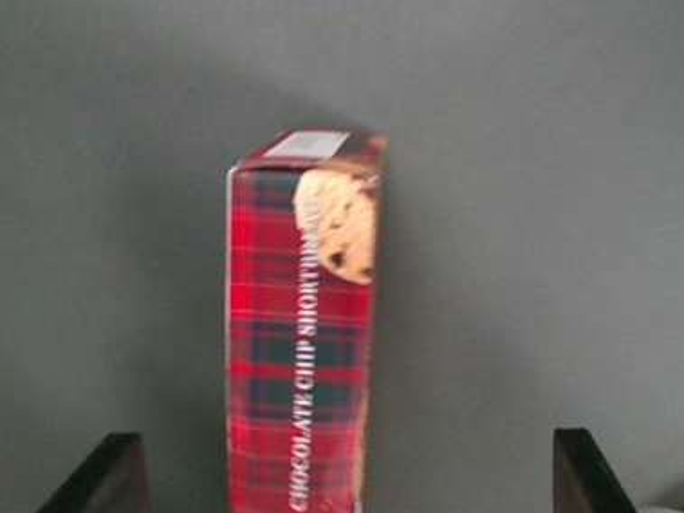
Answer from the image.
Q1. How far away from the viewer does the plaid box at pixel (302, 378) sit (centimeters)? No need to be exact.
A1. 20 cm

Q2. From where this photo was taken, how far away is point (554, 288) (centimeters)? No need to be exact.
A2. 30 cm

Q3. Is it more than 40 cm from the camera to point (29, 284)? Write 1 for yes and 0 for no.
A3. 0

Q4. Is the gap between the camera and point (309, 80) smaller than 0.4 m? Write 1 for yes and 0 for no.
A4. 1

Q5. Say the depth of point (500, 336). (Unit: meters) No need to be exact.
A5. 0.30 m

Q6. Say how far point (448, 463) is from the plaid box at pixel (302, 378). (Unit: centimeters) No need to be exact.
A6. 14 cm

